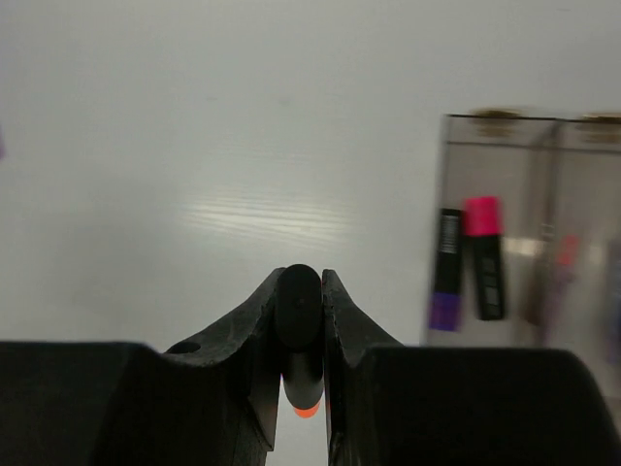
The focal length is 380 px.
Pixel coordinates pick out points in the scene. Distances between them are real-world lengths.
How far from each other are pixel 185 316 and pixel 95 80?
0.296 metres

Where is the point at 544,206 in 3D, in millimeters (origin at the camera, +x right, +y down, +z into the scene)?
(195, -21, 325)

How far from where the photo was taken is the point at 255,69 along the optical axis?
15.57 inches

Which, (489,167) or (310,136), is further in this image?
(310,136)

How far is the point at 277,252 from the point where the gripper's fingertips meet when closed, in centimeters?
23.2

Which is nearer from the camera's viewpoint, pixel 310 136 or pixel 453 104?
pixel 453 104

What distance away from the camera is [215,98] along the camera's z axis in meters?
0.404

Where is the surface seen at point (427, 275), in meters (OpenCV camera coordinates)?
(0.099, 0.040, 0.345)

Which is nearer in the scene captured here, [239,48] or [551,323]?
[551,323]

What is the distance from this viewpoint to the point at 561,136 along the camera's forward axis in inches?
11.75

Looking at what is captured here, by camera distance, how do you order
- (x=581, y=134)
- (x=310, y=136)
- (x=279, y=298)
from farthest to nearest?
(x=310, y=136), (x=581, y=134), (x=279, y=298)

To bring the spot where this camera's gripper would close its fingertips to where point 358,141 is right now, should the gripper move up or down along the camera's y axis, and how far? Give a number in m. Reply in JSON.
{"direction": "up", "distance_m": 0.105}

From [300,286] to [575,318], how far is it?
1.013 feet

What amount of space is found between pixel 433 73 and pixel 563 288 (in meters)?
0.222

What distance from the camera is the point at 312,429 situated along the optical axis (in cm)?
36.0

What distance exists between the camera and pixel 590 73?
32.3 centimetres

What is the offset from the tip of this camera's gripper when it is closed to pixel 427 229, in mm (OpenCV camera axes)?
(105, -20, 198)

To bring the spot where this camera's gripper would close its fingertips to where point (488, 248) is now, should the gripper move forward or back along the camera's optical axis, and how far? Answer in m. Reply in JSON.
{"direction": "forward", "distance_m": 0.172}

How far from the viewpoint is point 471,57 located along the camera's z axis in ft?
1.137

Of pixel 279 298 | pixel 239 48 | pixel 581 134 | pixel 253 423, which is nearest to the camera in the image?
pixel 253 423

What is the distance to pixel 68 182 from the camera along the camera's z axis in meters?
0.442

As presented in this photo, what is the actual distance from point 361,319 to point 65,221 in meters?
0.463

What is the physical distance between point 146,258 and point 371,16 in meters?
0.341

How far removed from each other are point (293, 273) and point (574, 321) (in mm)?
309

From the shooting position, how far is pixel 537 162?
32.9cm

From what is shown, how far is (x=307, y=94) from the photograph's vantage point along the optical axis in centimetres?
38.1

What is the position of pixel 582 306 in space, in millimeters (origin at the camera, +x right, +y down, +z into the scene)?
(220, 63, 314)
